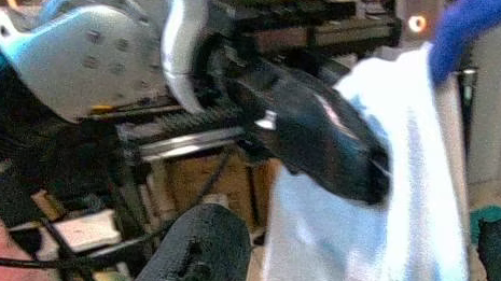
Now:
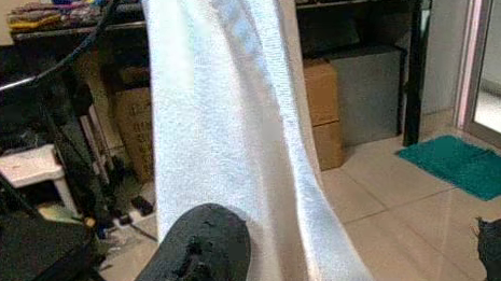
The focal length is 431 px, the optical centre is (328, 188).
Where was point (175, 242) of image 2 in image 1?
on the gripper
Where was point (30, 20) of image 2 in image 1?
[107, 103]
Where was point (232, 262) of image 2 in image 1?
on the gripper
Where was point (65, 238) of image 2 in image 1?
out of view
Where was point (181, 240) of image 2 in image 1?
on the gripper
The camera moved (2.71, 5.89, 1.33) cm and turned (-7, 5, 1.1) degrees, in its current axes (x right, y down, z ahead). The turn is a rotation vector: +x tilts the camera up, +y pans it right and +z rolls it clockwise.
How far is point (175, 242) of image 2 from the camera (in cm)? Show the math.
In image 1: it moves with the camera, so can't triangulate
Depth by eye ≈ 7.8 cm
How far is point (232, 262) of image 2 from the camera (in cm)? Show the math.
In image 1: it moves with the camera, so can't triangulate
Depth by eye ≈ 8.5 cm
